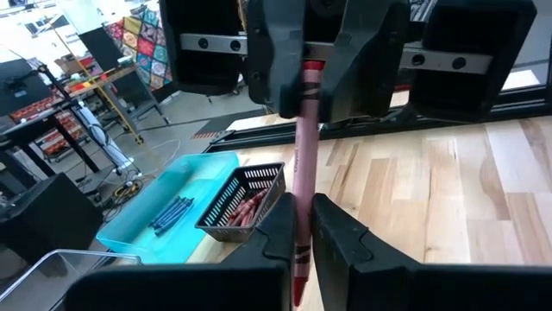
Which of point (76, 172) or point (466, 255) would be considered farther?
point (76, 172)

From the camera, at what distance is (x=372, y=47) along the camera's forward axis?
0.128 metres

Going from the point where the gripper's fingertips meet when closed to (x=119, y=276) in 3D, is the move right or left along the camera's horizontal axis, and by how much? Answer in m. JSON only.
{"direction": "left", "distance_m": 0.030}

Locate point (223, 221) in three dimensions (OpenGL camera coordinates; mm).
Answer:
(-95, -111, -488)

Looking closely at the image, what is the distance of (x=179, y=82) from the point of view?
0.177 m

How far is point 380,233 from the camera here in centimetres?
36.8

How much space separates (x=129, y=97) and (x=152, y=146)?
113.8 centimetres

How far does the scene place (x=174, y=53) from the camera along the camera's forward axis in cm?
16.6

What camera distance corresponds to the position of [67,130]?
3214 millimetres

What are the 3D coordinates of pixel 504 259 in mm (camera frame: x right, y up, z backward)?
(235, -105, -286)

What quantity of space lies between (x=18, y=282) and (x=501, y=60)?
610 mm

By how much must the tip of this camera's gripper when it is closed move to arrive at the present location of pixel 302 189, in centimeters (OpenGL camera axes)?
(-0.2, 0.8, 1.2)

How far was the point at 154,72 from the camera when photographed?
18.210ft

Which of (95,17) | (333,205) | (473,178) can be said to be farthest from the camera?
(95,17)

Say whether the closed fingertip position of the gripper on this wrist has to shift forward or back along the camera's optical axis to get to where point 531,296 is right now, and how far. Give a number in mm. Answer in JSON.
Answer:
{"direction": "back", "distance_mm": 73}

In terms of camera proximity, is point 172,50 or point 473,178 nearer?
point 172,50

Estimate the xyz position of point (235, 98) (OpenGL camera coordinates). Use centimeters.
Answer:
(-64.5, 90.9, -424.3)

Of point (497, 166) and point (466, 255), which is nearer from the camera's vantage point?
point (466, 255)

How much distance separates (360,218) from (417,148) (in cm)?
18.0

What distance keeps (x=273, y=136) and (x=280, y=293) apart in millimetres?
656

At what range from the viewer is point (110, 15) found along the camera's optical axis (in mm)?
5022

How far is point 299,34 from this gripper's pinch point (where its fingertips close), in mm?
72

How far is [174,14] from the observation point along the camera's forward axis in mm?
157

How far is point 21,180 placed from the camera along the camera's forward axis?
2366 millimetres

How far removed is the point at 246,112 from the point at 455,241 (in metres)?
3.360

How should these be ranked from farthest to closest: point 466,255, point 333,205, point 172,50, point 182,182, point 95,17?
1. point 95,17
2. point 182,182
3. point 466,255
4. point 172,50
5. point 333,205

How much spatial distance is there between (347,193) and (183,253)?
28.6cm
